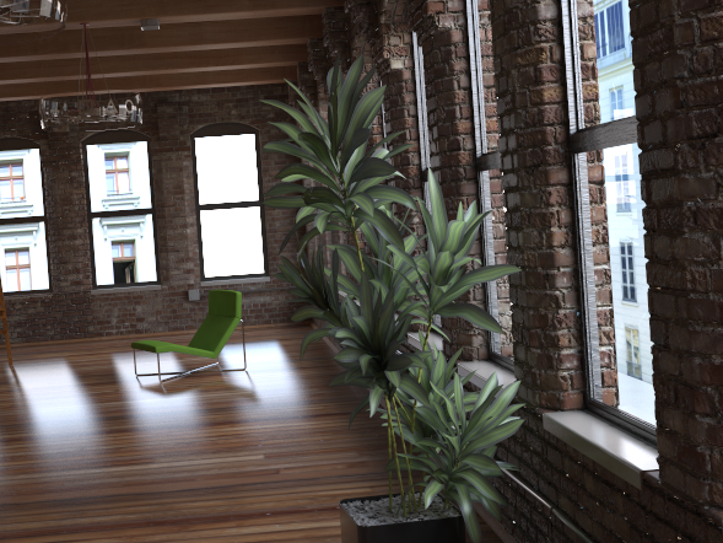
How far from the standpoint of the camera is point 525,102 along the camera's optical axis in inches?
166

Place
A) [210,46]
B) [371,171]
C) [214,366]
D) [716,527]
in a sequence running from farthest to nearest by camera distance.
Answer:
[214,366] > [210,46] > [371,171] > [716,527]

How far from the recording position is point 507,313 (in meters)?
5.30

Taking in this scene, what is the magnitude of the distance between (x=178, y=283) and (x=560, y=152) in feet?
36.2

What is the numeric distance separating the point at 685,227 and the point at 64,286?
12.6 meters

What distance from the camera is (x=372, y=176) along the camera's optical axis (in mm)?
3940

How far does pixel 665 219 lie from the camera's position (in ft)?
9.66

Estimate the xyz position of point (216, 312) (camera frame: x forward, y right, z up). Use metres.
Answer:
(11.09, -1.49, -0.42)

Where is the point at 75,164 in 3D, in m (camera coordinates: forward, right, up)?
(14.44, -3.87, 1.45)

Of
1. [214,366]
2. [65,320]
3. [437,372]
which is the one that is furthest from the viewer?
[65,320]

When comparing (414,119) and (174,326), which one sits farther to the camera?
(174,326)

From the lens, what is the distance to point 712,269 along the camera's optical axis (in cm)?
279

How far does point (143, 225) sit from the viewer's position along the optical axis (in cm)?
1475

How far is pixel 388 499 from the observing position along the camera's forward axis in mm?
4574

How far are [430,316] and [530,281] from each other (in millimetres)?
432

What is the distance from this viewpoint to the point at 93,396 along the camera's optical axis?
9.73 m

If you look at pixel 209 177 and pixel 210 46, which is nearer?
pixel 210 46

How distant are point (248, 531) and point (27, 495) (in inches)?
65.3

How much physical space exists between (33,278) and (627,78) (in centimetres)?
1222

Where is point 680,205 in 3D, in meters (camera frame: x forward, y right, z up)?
(2.85, 0.81, 0.17)

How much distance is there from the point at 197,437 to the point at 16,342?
7.71m

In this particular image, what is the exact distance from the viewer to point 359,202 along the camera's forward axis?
3980 millimetres

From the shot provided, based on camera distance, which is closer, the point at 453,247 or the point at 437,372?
the point at 453,247
